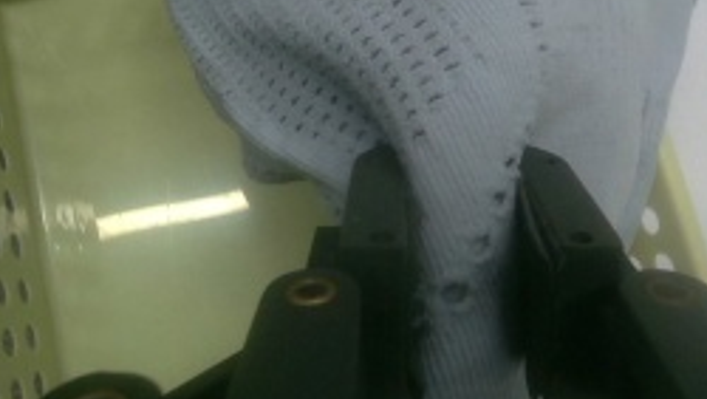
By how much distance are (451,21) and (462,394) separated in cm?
5.8

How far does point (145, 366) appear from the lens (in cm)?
23.2

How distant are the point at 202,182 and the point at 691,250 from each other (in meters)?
0.173

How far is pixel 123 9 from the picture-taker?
0.804 feet

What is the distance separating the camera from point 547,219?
8.1cm

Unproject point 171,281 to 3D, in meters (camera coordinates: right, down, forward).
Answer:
(-0.067, 0.030, 0.236)

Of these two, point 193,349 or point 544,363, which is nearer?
point 544,363

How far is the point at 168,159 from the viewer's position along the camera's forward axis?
0.790 ft

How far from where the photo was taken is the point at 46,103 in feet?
0.777

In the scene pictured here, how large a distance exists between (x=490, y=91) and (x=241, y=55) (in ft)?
0.169

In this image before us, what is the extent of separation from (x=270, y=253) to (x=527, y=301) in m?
0.165

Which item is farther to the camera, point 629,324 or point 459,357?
point 459,357

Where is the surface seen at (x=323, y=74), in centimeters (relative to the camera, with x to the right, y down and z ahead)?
(-0.5, -2.3, 11.3)

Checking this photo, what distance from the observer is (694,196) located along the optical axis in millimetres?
271

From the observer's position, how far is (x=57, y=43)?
0.787ft

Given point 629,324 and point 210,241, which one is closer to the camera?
point 629,324

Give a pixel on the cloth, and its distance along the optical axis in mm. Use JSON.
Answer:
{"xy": [462, 74], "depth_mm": 95}

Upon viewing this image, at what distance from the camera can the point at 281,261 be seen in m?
0.242
